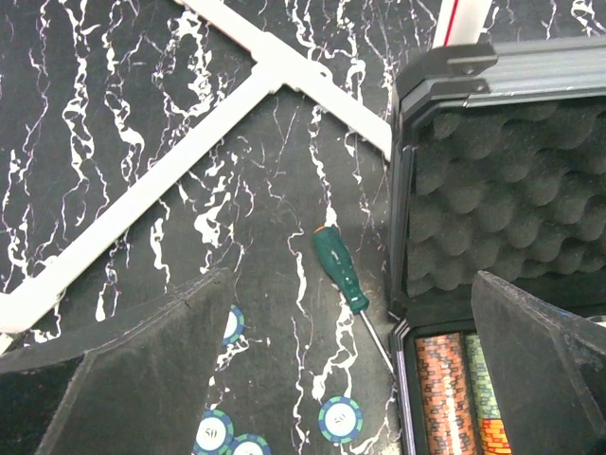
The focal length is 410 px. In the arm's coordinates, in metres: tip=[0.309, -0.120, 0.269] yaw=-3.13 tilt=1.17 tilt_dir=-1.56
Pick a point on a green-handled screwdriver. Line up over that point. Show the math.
Green-handled screwdriver: at (341, 270)
Going straight down, the gripper lands at: (351, 326)
Gap right in the picture ≈ -0.009 m
Gap up in the picture ≈ 0.049 m
Picture right, in the arm's axes = (cos(yaw), sin(yaw)) = (cos(-3.13), sin(-3.13)) = (-1.000, -0.012)
Picture up, in the arm's axes = (-sin(yaw), cos(yaw)) = (0.012, -1.000)
Move = gap right × picture right + gap up × picture up = -0.009 × (-1.000, -0.012) + 0.049 × (0.012, -1.000) = (0.010, -0.049) m
New position = tip + move = (0.309, -0.120) + (0.010, -0.049) = (0.319, -0.169) m
Distance to move = √(0.010² + (-0.049)²) = 0.050 m
Lined up before moving (within 0.02 m)? 0.050 ≥ 0.02, so no
